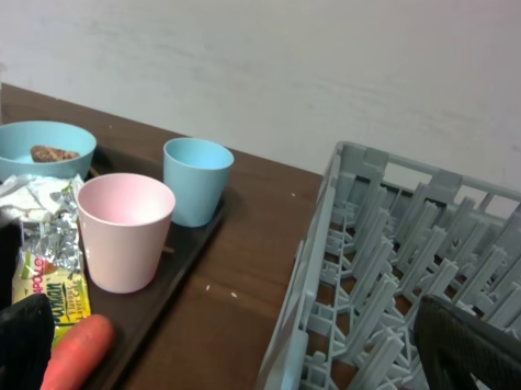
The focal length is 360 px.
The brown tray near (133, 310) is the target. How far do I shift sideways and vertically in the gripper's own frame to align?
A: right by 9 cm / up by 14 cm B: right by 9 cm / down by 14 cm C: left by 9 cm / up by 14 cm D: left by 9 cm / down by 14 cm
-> D
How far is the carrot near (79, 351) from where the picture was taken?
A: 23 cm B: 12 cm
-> A
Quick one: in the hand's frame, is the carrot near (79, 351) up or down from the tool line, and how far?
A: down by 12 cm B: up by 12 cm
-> A
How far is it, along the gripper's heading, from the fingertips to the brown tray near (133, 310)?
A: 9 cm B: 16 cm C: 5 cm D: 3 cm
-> B
